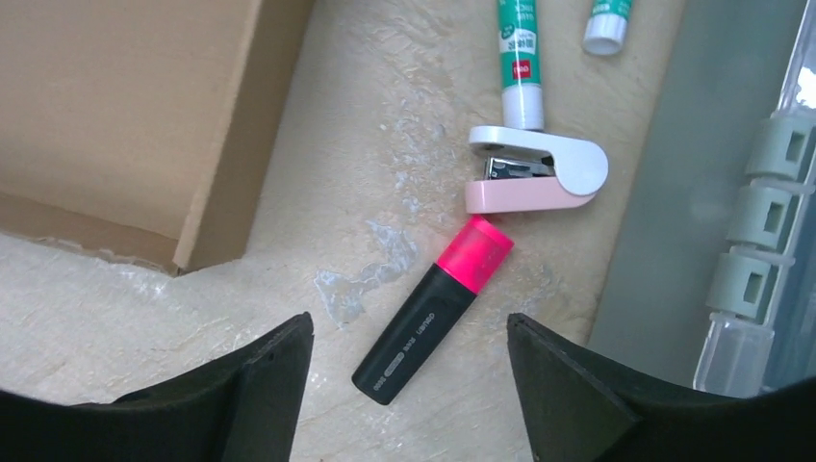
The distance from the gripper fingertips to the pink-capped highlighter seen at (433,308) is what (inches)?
2.3
